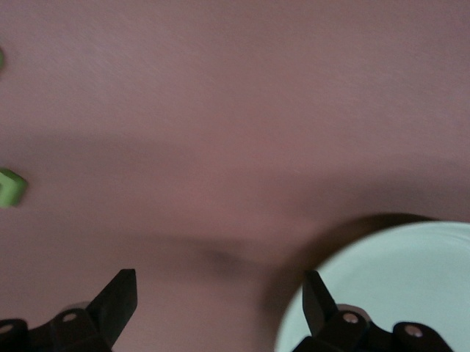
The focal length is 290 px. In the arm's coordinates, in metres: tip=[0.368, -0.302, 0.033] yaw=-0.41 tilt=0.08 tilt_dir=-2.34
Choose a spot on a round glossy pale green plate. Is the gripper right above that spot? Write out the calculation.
Round glossy pale green plate: pixel (405, 273)
Where the gripper would land: (224, 254)
Error right in the image ~ 0.128 m
Error up in the image ~ -0.012 m
Image right, in the arm's axes = (cos(yaw), sin(yaw)) = (cos(-0.41), sin(-0.41)) = (0.917, -0.399)
Image up, in the arm's axes = (-sin(yaw), cos(yaw)) = (0.399, 0.917)
Move = error right * image right + error up * image up = 0.128 * (0.917, -0.399) + (-0.012) * (0.399, 0.917) = (0.113, -0.062) m
Goal = tip + move = (0.368, -0.302) + (0.113, -0.062) = (0.481, -0.364) m
Distance to move = sqrt(0.113**2 + (-0.062)**2) = 0.129 m
Lined up (within 0.02 m)? 0.129 >= 0.02, so no
